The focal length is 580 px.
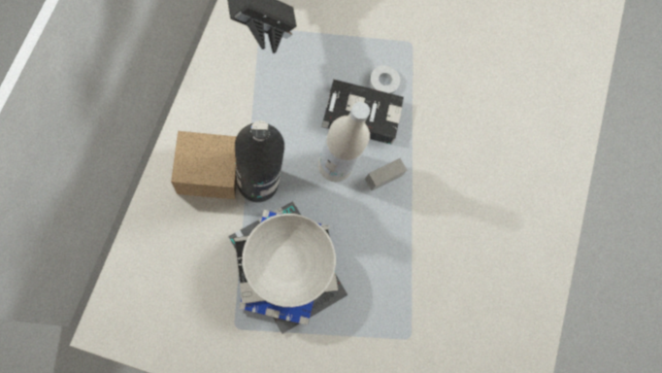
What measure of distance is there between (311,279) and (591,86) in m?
0.81

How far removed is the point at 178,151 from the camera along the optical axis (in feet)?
3.65

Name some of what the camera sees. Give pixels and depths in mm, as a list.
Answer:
- bowl (288, 259): 1142 mm
- box (205, 165): 1113 mm
- bottle (345, 144): 1044 mm
- block (385, 174): 1213 mm

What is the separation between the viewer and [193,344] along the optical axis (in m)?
1.11

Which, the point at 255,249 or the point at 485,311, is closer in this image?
the point at 255,249

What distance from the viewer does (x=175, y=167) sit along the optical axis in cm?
110.4

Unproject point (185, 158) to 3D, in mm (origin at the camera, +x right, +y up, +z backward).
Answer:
(-284, 54, -1112)

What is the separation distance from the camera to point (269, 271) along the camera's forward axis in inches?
44.49

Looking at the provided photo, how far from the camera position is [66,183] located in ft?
4.41

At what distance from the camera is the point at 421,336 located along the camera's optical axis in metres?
1.18

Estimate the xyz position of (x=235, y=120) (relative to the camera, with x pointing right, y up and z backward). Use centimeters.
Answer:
(-20.9, 14.3, -124.7)

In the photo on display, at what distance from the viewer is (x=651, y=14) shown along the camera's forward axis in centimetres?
230.1

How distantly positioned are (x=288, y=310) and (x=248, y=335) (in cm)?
9.4

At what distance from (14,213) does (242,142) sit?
53.9 cm

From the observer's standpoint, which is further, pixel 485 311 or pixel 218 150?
pixel 485 311

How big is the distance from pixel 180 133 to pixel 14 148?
12.14 inches

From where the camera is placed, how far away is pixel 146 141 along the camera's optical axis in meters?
1.86
